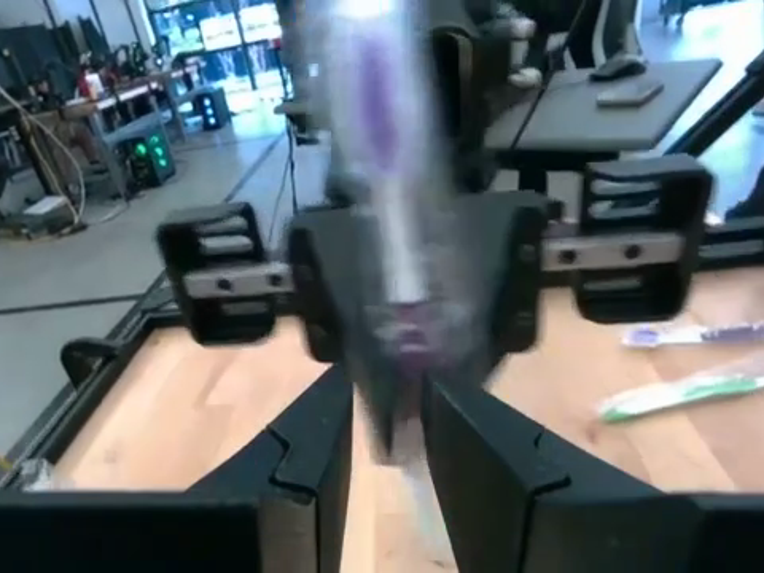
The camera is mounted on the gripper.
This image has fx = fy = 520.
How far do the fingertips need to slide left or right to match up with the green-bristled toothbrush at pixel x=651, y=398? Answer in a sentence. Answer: Centering the tool tip on the green-bristled toothbrush at pixel x=651, y=398 calls for a sideways translation of 0.24 meters to the right.
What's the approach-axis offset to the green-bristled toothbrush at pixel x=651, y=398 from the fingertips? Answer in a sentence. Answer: The gripper's remaining advance to be level with the green-bristled toothbrush at pixel x=651, y=398 is 0.25 meters.
